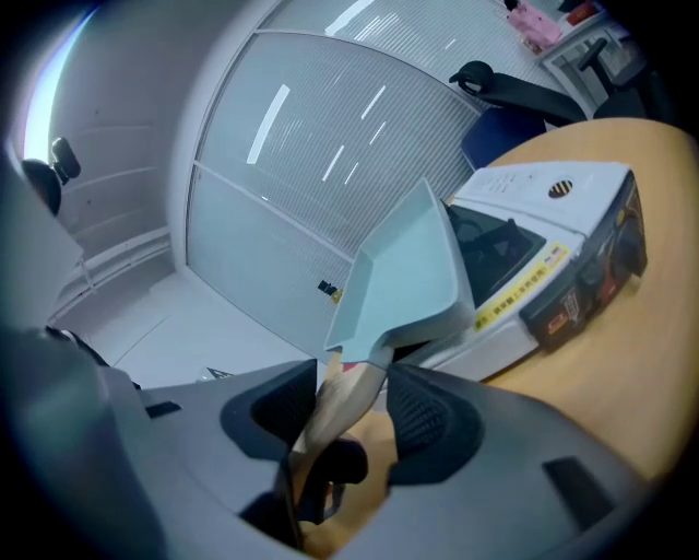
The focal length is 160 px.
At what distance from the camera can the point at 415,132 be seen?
1.974ft

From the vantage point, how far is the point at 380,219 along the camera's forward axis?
2.725ft

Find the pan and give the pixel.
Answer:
(411,273)

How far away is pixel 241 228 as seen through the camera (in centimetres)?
100.1

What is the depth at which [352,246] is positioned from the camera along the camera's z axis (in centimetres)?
92.7

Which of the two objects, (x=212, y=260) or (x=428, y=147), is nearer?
(x=428, y=147)

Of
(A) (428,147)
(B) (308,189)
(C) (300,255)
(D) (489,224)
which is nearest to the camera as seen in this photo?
(D) (489,224)

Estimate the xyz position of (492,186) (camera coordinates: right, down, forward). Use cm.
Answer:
(17.7, -11.8, 15.3)

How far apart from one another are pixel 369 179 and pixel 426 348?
0.84 meters

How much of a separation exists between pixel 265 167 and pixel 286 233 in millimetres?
417

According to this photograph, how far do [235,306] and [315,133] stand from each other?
1570mm

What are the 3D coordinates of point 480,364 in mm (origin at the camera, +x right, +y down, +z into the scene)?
(95, 62, 95)

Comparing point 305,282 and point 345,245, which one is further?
point 305,282

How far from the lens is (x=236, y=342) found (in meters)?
1.28

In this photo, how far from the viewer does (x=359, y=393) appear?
8.8cm

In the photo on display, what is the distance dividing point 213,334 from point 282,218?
125.3cm

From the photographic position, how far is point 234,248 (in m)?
1.09

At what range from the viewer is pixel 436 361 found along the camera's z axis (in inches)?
4.33
